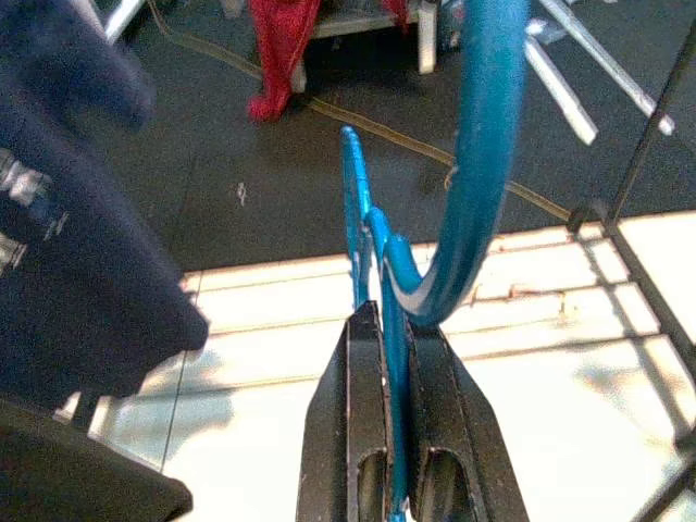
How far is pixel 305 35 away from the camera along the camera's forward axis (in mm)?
1176

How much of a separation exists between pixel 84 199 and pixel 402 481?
45.6cm

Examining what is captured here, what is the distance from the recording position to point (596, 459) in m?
0.69

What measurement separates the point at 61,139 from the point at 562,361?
80.9 centimetres

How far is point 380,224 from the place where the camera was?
0.12 metres

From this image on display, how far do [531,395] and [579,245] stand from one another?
1.182 feet

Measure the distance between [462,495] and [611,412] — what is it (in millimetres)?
817

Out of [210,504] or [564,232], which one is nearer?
[210,504]

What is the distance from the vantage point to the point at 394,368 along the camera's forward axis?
82 mm

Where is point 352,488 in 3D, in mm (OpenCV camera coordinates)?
(1, 33, 62)

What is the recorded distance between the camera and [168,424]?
0.80m

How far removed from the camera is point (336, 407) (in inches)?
2.91

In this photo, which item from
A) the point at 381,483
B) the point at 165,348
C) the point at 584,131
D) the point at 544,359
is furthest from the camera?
the point at 584,131

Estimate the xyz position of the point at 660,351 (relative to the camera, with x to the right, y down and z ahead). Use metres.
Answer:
(0.556, 0.171, 0.783)

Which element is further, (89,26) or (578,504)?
(578,504)

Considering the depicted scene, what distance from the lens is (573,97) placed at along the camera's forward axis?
125.5cm

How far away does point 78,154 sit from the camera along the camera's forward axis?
1.370ft

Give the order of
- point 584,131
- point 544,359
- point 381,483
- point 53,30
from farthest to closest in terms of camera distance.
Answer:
point 584,131
point 544,359
point 53,30
point 381,483

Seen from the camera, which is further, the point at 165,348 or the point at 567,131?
the point at 567,131

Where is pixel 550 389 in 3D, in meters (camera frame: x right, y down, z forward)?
(0.352, 0.232, 0.762)

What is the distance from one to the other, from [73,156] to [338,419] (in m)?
0.44

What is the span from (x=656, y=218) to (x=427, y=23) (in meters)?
0.83

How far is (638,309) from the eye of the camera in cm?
83.3
